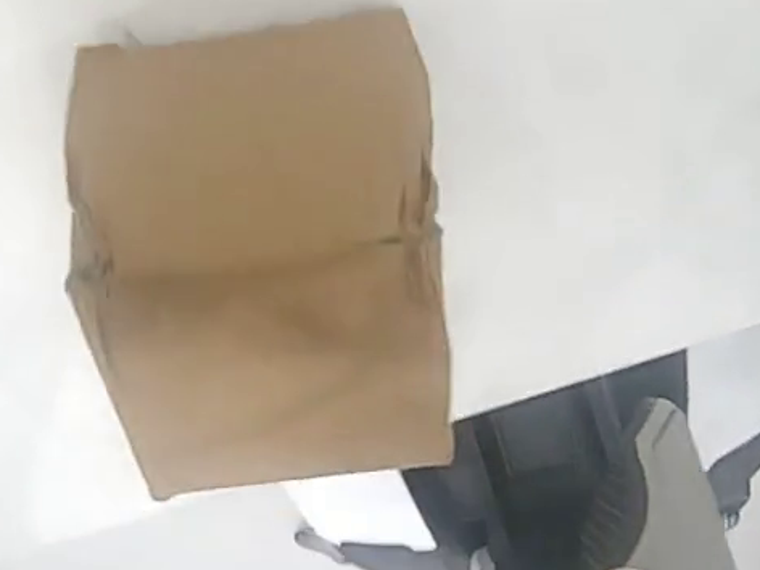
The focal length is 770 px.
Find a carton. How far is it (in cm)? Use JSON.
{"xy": [258, 258], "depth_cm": 14.6}
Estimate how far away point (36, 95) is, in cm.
20.2
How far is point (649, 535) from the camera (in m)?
0.100
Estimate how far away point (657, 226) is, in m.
0.250
